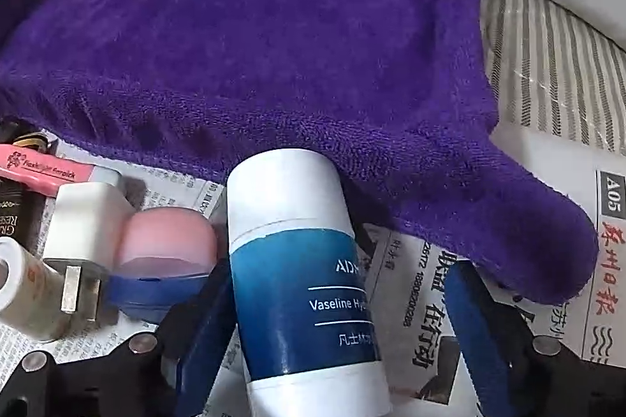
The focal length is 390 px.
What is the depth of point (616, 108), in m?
0.172
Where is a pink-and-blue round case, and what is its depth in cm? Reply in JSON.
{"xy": [166, 249], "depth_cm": 11.0}
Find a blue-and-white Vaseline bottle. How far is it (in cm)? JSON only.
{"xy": [303, 287], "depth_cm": 8.9}
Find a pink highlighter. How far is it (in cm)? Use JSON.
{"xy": [32, 169], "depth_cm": 12.2}
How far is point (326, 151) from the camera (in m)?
0.112
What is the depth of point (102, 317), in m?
0.111
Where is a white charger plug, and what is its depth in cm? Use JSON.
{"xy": [89, 224], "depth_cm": 10.4}
